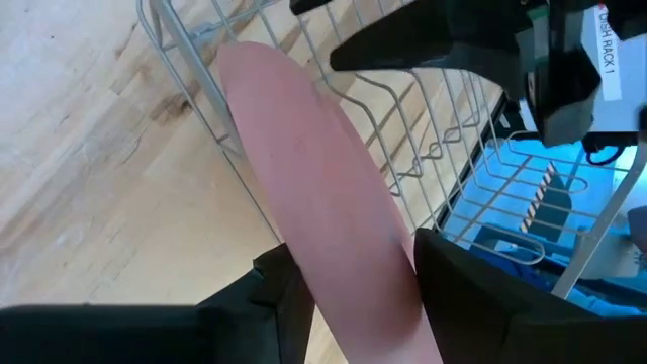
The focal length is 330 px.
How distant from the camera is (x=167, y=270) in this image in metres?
0.237

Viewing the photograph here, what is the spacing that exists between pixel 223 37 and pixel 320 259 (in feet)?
0.735

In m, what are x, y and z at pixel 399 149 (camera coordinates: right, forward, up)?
(0.082, 0.368, 0.040)

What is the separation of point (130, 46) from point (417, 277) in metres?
0.224

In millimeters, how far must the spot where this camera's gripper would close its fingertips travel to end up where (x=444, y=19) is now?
110

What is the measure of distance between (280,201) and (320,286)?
0.023 m

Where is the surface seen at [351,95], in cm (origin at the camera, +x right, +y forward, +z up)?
(2.4, 32.1, 8.8)

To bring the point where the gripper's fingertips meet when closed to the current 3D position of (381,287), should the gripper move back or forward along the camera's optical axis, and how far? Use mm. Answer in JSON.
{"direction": "back", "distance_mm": 26}

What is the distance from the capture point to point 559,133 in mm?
165

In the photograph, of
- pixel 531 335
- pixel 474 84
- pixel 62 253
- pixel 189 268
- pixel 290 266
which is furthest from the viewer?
pixel 474 84

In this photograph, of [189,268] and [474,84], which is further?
[474,84]

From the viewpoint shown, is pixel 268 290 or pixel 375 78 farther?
pixel 375 78

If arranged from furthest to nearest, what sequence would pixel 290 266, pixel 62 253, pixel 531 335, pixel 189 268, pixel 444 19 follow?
1. pixel 189 268
2. pixel 62 253
3. pixel 444 19
4. pixel 290 266
5. pixel 531 335

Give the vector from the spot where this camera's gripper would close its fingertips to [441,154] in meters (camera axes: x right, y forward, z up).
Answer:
(0.133, 0.298, 0.058)

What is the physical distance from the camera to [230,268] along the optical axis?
0.267 meters

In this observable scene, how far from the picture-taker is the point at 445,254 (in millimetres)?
80

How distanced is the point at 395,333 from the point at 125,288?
0.212m

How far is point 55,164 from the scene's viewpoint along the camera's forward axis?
0.194 meters

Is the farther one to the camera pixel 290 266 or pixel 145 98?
pixel 145 98

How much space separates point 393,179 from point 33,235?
30.3 centimetres

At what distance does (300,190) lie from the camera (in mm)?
81

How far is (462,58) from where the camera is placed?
0.146m

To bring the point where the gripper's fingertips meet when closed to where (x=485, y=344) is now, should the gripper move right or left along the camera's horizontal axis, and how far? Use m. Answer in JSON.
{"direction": "right", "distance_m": 0.020}

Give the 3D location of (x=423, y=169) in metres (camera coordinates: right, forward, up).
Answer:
(0.115, 0.391, 0.019)

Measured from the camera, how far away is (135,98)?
0.212m

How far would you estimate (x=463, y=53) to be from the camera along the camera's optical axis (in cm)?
14.4

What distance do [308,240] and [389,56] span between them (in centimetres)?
11.1
